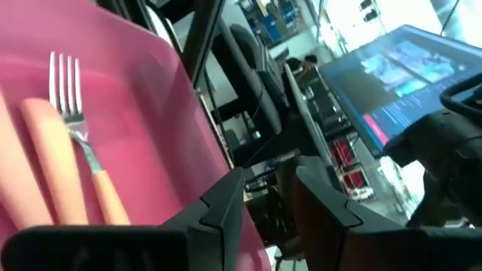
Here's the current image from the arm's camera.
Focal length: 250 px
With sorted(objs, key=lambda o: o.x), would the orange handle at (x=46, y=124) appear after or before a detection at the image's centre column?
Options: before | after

before

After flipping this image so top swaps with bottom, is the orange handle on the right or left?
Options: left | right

left

